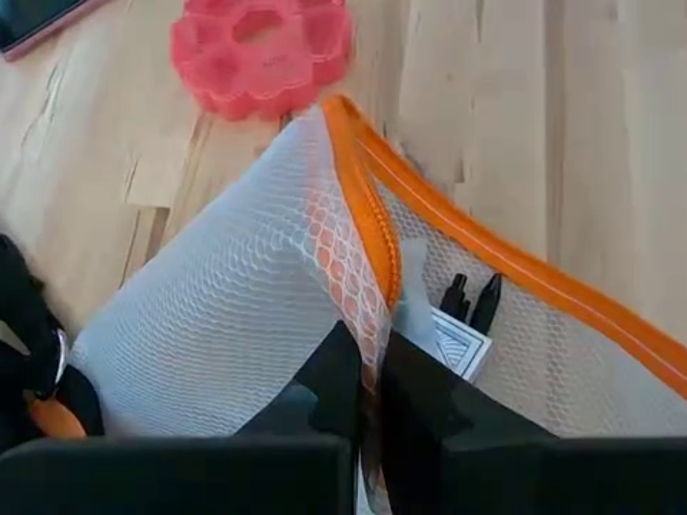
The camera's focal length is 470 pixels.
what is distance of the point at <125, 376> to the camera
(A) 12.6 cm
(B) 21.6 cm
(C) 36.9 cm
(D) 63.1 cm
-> (B) 21.6 cm
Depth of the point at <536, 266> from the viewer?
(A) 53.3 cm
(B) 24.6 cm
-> (B) 24.6 cm
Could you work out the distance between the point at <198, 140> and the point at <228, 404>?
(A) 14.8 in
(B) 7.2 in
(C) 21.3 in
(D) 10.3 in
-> (B) 7.2 in
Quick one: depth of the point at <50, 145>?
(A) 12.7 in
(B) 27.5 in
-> (A) 12.7 in
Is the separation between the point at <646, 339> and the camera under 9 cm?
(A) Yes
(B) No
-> (B) No
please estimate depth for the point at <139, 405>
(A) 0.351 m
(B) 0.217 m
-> (B) 0.217 m
